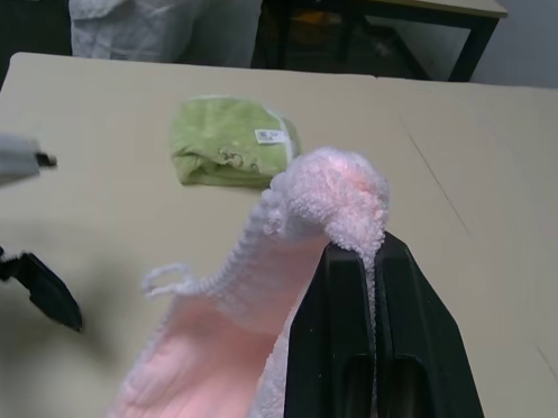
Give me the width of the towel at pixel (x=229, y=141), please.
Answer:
6.2in.
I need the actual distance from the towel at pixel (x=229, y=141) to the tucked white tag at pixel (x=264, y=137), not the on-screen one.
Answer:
1.7in.
